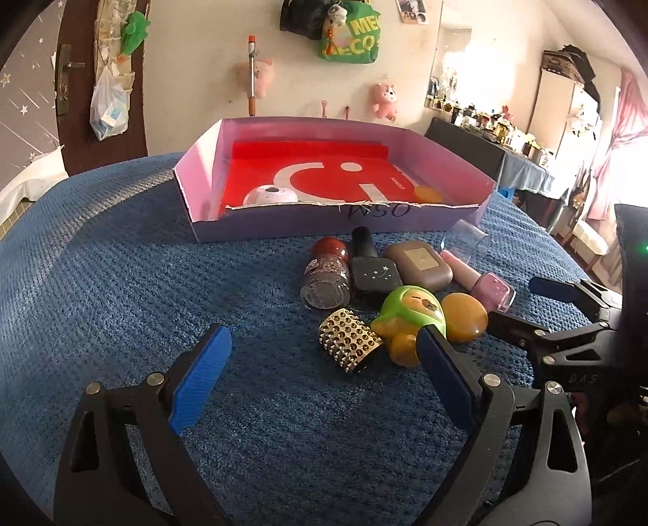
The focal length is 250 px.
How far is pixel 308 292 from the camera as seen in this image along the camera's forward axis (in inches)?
5.89

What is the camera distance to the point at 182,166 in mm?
164

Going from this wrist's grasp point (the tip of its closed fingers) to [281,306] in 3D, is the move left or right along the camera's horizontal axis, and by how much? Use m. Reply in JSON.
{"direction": "left", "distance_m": 0.025}

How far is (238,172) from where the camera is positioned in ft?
1.012

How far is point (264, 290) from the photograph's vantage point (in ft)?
0.542

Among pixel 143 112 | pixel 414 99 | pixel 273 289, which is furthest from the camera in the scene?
pixel 414 99

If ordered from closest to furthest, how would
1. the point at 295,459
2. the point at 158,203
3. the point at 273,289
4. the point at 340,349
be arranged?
the point at 295,459
the point at 340,349
the point at 273,289
the point at 158,203

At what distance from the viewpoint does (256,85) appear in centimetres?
100.7

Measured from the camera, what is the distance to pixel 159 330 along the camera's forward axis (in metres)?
0.127

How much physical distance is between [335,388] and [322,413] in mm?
16

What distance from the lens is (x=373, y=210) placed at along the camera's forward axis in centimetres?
20.0

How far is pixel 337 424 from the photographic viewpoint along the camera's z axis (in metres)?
0.103

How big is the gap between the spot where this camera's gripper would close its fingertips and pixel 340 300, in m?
0.025

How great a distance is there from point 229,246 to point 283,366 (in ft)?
0.367

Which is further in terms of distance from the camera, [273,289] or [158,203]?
[158,203]

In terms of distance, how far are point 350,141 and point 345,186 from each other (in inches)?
4.73

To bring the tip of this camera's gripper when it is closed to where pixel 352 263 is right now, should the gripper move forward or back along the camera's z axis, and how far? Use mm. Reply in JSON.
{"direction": "forward", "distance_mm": 38}

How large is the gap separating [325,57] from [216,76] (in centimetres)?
58.0

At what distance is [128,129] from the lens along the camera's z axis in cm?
84.0

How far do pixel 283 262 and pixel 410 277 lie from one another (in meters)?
0.093

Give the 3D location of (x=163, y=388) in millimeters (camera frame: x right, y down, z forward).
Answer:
(-52, 43, 61)

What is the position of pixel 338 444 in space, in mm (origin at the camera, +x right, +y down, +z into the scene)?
(8, 89, 95)

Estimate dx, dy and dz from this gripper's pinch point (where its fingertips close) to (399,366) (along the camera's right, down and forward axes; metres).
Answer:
(0.045, 0.028, 0.000)

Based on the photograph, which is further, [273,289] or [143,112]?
[143,112]

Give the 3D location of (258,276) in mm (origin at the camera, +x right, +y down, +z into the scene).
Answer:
(-45, 13, 174)

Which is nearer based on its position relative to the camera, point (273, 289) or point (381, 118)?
point (273, 289)

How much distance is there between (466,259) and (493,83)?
2.161 meters
